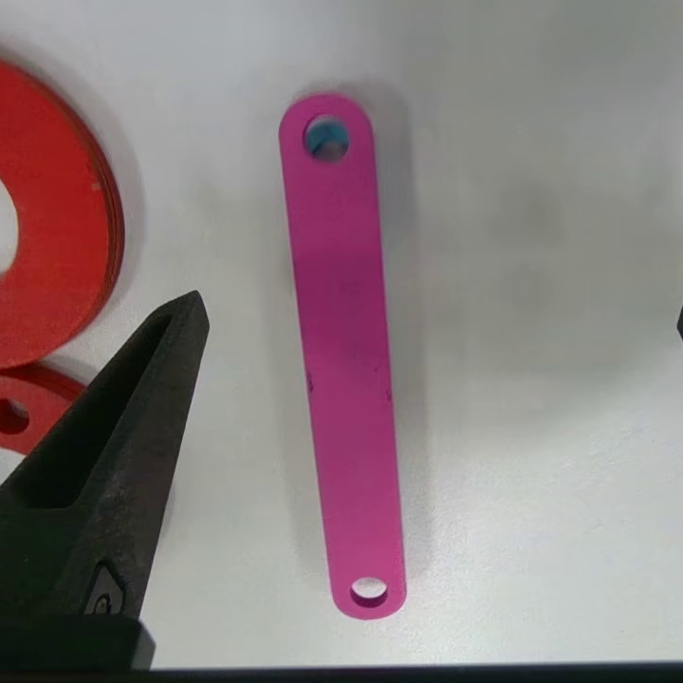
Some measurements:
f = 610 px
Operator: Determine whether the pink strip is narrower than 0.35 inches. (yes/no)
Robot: no
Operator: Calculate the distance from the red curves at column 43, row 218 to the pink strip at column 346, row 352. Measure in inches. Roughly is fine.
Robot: 3 inches
